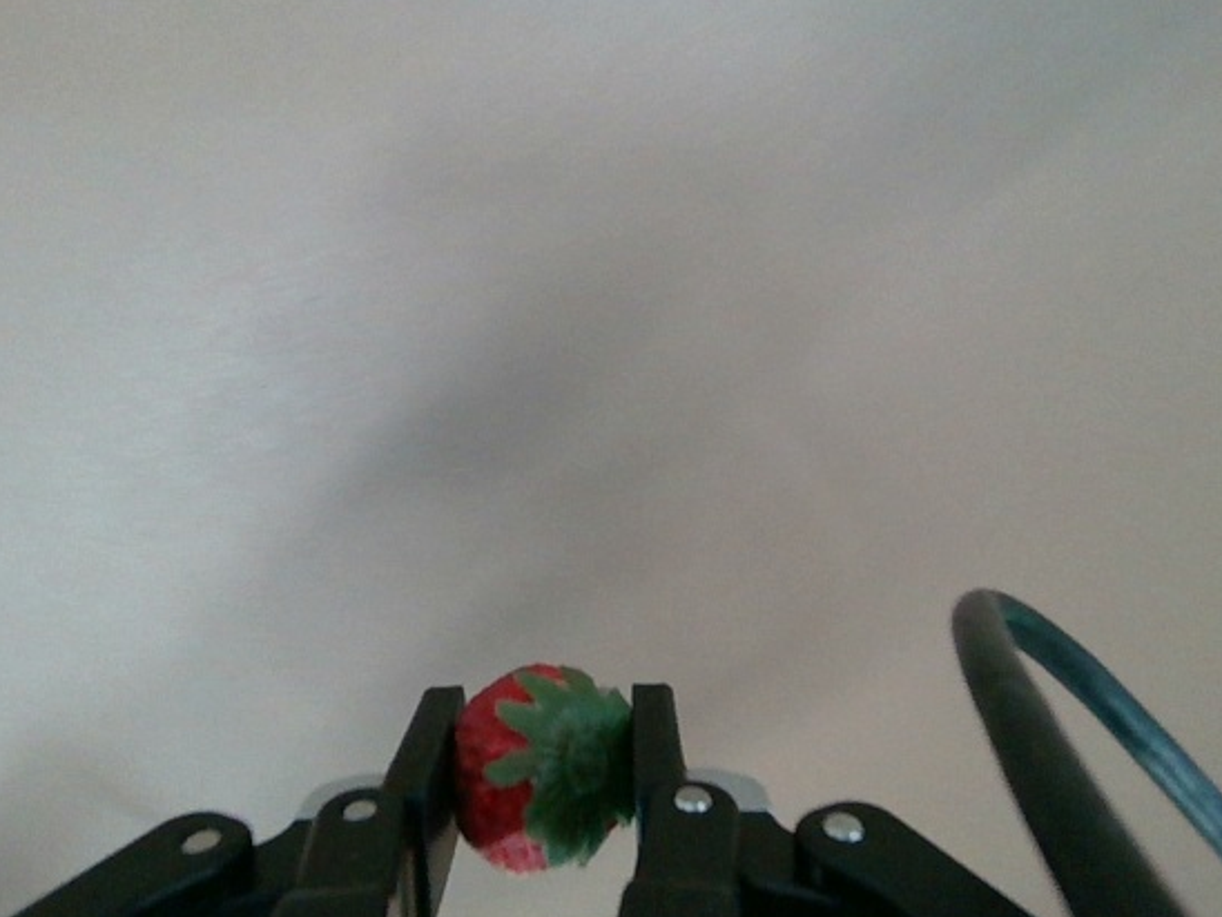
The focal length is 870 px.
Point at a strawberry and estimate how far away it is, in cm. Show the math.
Position in the image: (540, 737)
Opposite edges: (544, 665), (544, 866)
Span in the image = 866 - 665 = 201 px
Physical span ~ 3.1 cm
Depth = focal length * physical span / span in the image = 870 * 3.1 / 201 = 13.4 cm
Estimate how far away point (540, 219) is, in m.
0.30
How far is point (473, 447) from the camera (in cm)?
33.9
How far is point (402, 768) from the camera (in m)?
0.13
